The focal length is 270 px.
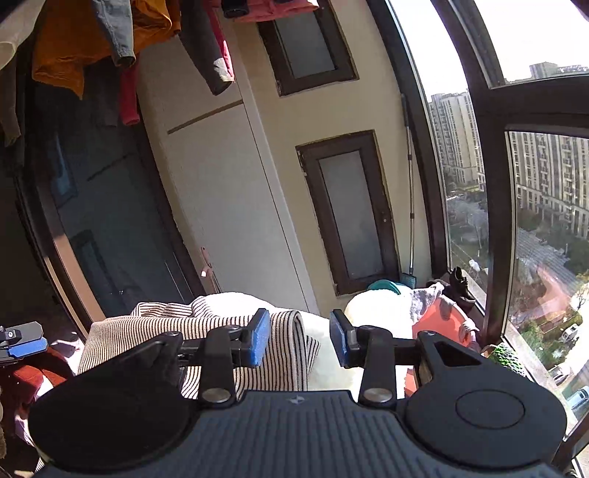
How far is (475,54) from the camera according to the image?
1.722 ft

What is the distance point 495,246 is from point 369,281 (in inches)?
38.34

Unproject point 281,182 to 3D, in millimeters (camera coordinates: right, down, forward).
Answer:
(-87, -386, 1526)

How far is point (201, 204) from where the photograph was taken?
1.56 meters

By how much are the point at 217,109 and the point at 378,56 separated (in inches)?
37.84

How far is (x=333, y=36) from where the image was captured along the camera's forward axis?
118.2cm

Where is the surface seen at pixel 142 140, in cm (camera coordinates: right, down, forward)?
(-94.9, -67.8, 139.7)

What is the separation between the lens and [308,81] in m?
1.30

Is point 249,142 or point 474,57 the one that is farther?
point 249,142

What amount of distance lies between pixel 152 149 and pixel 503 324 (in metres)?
2.09

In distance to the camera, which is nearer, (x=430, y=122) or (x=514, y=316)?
(x=514, y=316)

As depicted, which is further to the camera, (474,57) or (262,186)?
(262,186)

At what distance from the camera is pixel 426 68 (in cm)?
106.1

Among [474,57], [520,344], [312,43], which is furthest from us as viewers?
[312,43]

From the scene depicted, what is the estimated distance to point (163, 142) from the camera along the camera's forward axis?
143.9 centimetres

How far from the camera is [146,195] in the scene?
4.736 ft

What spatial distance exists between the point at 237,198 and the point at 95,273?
892 mm

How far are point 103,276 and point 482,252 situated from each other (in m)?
1.87

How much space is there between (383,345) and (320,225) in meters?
1.55

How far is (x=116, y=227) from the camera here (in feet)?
4.02

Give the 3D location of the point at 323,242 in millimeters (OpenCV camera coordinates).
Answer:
(158, -49, 1660)

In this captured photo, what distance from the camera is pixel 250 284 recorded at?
5.706ft

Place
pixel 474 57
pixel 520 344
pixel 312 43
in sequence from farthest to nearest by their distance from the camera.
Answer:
1. pixel 312 43
2. pixel 520 344
3. pixel 474 57
